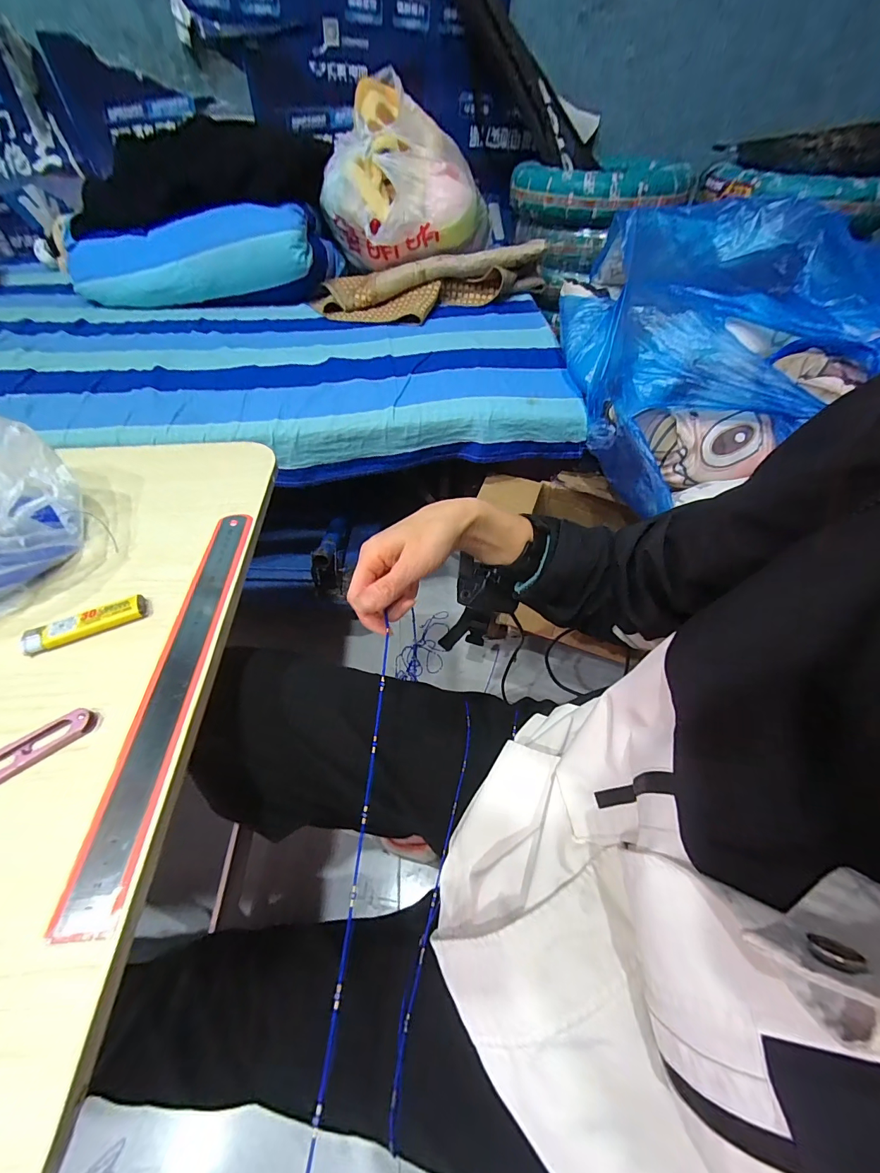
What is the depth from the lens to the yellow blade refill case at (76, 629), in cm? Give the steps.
Opposite edges: (20, 646), (148, 602)
Physical size parallel to the image plane ≈ 10.8 cm
Size in the image = √((148 - 20)² + (646 - 602)²) = 135 px
Focal length ≈ 400 px
Depth = focal length × physical size / size in the image = 400 × 10.8 / 135 = 32.0 cm
